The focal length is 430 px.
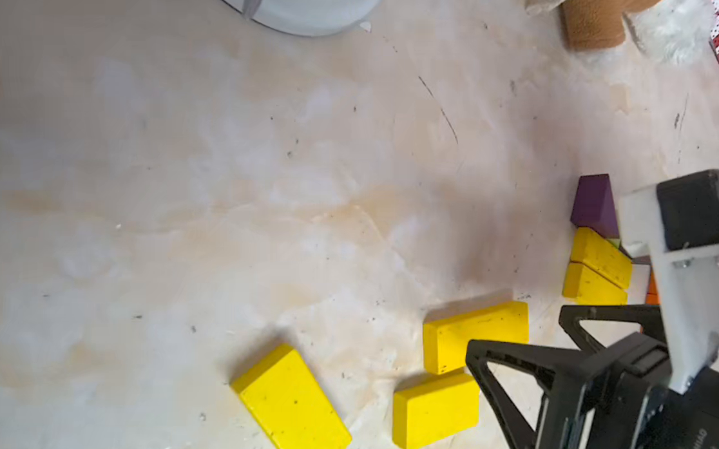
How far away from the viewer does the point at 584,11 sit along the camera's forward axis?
31.1 centimetres

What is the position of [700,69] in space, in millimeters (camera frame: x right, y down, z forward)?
(454, -198, 506)

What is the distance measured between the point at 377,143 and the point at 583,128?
21.9 cm

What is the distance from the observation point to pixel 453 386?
0.876ft

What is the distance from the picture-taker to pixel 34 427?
0.605 ft

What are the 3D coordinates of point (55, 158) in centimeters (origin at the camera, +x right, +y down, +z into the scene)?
(-10.5, -2.1, 18.9)

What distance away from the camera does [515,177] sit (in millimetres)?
316

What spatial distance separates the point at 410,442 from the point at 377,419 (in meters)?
0.02

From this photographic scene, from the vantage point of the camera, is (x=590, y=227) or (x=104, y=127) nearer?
(x=104, y=127)

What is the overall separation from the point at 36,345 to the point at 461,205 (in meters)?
0.21

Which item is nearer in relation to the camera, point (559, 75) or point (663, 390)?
point (663, 390)

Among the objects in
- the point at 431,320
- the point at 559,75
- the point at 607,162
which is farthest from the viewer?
the point at 607,162

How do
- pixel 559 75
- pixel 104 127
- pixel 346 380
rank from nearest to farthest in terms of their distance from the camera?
pixel 104 127
pixel 346 380
pixel 559 75

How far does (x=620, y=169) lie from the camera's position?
0.40 m

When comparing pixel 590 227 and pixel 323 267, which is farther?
pixel 590 227

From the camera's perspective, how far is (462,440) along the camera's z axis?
287 mm

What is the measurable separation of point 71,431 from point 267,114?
0.467 ft

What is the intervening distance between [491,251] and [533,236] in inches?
1.98

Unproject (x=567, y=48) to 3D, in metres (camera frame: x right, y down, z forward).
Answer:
(0.177, -0.140, 0.347)

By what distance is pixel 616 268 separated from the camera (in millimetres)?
367

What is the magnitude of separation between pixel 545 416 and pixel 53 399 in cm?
19.2

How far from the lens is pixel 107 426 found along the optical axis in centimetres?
19.4

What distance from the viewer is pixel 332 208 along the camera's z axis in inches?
9.52
